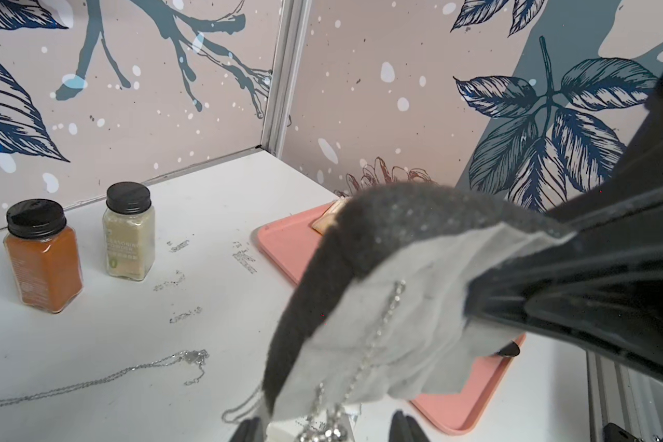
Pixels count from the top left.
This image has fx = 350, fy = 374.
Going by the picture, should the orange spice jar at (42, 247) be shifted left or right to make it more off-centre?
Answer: Left.
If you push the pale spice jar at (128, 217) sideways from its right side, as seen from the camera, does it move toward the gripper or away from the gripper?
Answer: Away from the gripper.
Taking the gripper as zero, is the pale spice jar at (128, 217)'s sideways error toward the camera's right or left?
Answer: Left.
